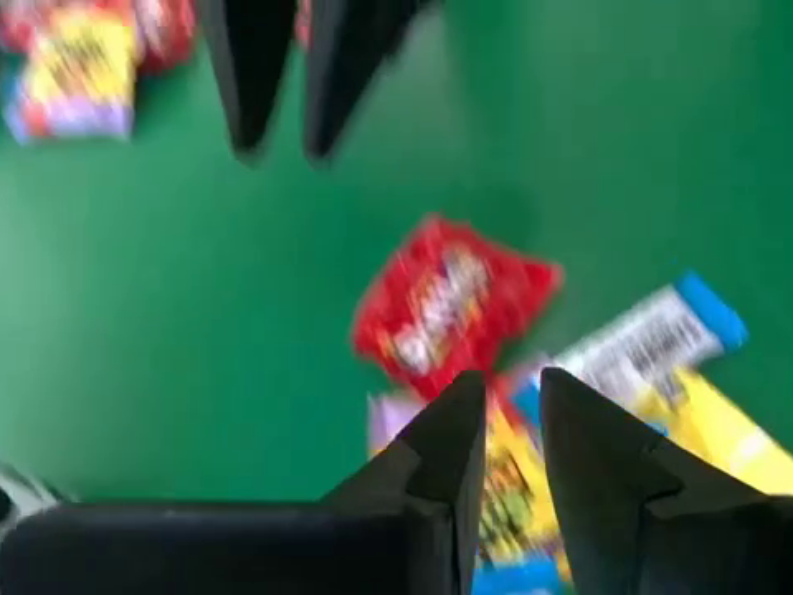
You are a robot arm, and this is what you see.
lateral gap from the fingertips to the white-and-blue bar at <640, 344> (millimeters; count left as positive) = -57
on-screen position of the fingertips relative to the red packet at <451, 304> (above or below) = below
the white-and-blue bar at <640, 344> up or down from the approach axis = down
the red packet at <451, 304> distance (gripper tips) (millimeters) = 121
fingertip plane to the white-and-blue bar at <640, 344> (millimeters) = 96
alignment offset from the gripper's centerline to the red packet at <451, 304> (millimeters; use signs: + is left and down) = 18, 23
